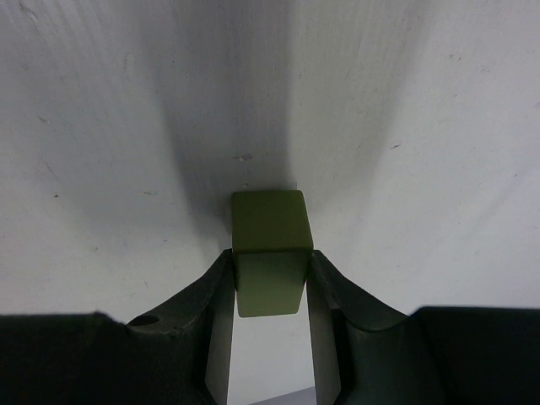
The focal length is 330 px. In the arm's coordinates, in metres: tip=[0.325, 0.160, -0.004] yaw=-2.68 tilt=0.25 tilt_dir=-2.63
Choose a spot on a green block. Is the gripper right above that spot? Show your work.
Green block: pixel (272, 242)
Where the gripper would land: (273, 247)
Offset right in the image ≈ -0.003 m
Offset up in the image ≈ 0.025 m
Image right, in the arm's axes = (cos(yaw), sin(yaw)) = (cos(-2.68), sin(-2.68)) = (-0.895, -0.445)
Image up, in the arm's axes = (-sin(yaw), cos(yaw)) = (0.445, -0.895)
Move = offset right × image right + offset up × image up = -0.003 × (-0.895, -0.445) + 0.025 × (0.445, -0.895) = (0.014, -0.021) m
New position = tip + move = (0.325, 0.160) + (0.014, -0.021) = (0.339, 0.139) m
Length of the move = √(0.014² + (-0.021)²) = 0.025 m
Lined up (within 0.02 m)? 0.025 ≥ 0.02, so no
